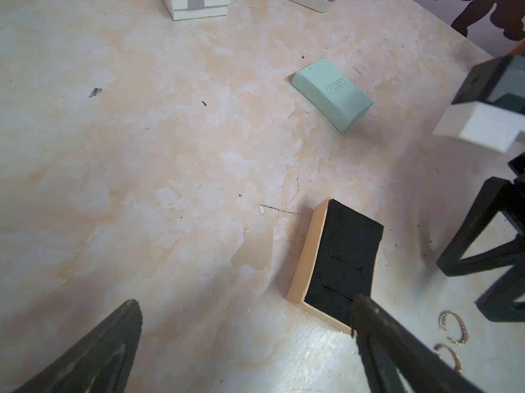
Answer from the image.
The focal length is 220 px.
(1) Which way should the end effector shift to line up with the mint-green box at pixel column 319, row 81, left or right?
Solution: Confirmed: right.
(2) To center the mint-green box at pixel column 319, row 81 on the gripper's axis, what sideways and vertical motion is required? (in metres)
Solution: Shift 0.083 metres right and 0.076 metres up.
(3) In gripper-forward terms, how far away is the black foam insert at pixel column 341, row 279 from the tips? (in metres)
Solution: Approx. 0.046 metres.
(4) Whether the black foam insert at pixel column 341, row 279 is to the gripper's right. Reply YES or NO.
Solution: YES.
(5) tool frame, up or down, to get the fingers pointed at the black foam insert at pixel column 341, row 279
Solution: Shift down.
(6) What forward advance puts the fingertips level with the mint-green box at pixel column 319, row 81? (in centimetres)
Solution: Around 20.5 centimetres to go.
